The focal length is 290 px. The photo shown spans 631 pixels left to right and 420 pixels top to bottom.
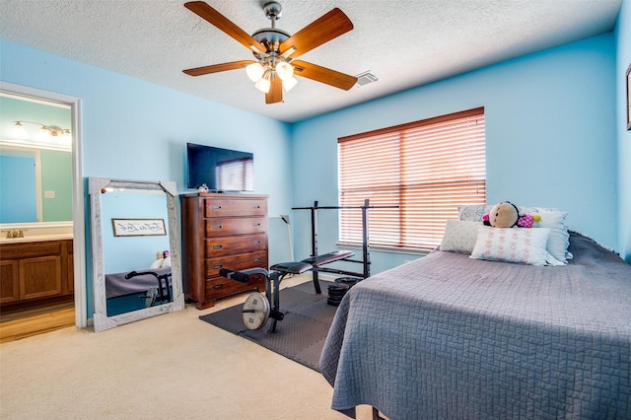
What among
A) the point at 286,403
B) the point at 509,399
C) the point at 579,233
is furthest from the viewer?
the point at 579,233

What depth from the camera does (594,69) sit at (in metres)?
2.41

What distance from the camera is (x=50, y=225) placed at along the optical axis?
3678 millimetres

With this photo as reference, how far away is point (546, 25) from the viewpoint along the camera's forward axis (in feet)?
7.37

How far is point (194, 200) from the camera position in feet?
10.4

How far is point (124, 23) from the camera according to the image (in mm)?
2141

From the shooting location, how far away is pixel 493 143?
2920 mm

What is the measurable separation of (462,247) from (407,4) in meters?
1.85

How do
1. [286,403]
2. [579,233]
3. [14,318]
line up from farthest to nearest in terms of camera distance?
[14,318], [579,233], [286,403]

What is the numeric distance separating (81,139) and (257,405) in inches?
108

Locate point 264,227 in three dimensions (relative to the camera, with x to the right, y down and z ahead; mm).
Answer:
(-659, 224, 3785)

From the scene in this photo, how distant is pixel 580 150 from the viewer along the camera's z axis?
2.48 meters

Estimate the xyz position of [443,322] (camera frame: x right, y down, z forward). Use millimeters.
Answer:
(476, 421, 1088)

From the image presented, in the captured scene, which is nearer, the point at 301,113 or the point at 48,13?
the point at 48,13

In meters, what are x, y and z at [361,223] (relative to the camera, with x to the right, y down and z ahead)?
(0.63, 0.18, 4.03)

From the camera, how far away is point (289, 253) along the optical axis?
15.2ft

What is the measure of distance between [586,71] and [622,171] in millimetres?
929

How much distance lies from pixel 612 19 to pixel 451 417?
3.02 meters

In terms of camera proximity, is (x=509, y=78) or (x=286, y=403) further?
(x=509, y=78)

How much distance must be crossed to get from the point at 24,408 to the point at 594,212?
13.6 ft

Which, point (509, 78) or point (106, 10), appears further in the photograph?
point (509, 78)

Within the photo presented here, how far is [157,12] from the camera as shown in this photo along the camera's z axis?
203cm

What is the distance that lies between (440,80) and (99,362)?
158 inches
